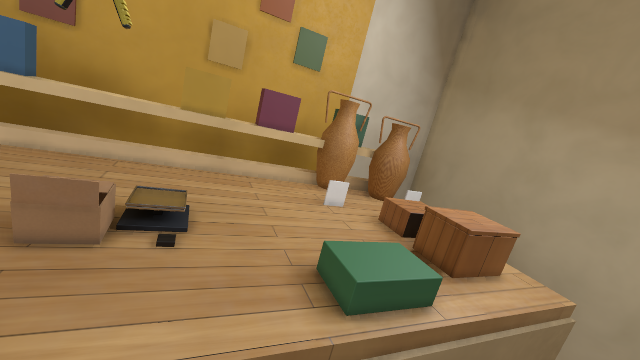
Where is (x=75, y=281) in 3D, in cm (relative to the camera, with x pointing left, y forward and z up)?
(51.3, 57.1, -21.3)

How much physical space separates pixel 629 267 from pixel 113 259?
7.604 ft

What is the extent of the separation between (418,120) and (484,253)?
191.3 cm

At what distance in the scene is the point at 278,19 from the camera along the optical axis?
1.894m

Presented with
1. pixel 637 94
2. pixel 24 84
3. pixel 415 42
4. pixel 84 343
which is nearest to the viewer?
pixel 84 343

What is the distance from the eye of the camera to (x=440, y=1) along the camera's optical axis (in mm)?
2398

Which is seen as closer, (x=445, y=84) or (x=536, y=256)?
(x=536, y=256)

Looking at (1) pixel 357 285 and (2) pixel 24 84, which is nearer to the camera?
(1) pixel 357 285

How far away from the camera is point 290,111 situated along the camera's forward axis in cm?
161.4

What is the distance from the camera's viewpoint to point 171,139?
1865mm

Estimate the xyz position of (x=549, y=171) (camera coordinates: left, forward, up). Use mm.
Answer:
(-1544, 1833, 57)

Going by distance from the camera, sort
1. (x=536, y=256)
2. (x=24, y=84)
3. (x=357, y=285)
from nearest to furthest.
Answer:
1. (x=357, y=285)
2. (x=24, y=84)
3. (x=536, y=256)

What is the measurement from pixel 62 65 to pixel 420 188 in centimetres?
289.6

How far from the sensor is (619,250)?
1.499 m

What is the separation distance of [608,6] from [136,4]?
2832 millimetres

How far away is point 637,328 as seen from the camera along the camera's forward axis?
1408 mm

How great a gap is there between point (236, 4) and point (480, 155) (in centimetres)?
216.7

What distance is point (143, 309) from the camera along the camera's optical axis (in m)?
0.546

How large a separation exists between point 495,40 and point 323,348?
2725 mm

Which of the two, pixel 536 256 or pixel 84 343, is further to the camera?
pixel 536 256

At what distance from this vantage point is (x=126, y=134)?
1.756 metres

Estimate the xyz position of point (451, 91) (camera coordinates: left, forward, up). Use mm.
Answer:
(-1265, 2621, 851)

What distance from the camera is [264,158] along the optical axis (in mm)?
2159
